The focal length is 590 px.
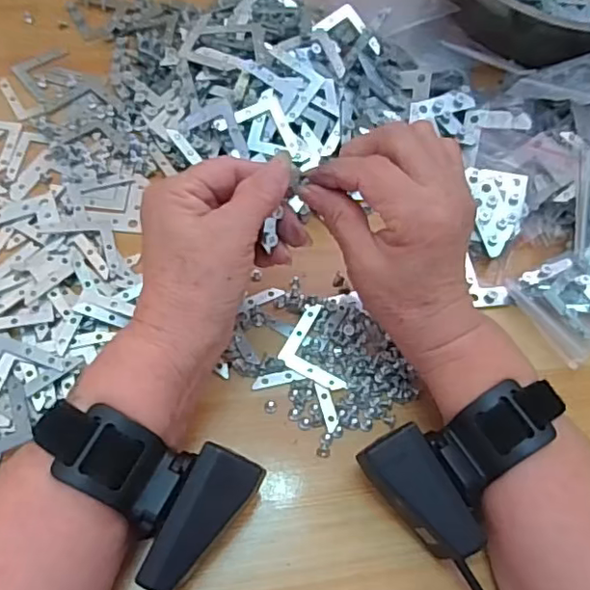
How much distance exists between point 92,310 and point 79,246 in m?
0.05

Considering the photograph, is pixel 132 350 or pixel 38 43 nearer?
pixel 132 350

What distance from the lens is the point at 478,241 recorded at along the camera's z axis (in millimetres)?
392

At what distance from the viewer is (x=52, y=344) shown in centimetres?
33.6

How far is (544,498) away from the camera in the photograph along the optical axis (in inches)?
10.41

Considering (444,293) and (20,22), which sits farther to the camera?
(20,22)

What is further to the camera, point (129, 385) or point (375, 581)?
point (375, 581)

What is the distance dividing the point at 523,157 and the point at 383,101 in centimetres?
10.8

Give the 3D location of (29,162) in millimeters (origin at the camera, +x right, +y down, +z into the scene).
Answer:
(-177, -87, 409)

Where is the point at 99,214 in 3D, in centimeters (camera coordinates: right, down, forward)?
(-12.5, -5.0, 38.9)

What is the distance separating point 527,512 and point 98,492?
0.638ft

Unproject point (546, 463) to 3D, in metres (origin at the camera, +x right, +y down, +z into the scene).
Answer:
(0.120, 0.081, 0.272)

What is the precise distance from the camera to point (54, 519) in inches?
9.24

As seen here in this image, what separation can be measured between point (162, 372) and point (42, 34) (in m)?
0.34

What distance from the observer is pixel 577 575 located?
0.829 feet

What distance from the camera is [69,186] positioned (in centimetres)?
40.0

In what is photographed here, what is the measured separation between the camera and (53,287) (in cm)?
35.3

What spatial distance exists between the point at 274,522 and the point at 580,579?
0.490 ft

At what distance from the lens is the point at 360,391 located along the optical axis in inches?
13.33

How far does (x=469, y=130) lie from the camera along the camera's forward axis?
436mm

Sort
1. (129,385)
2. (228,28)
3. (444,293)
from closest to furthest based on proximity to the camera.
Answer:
(129,385)
(444,293)
(228,28)

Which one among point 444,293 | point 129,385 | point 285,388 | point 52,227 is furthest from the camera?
point 52,227

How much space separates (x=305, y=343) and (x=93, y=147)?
203 mm
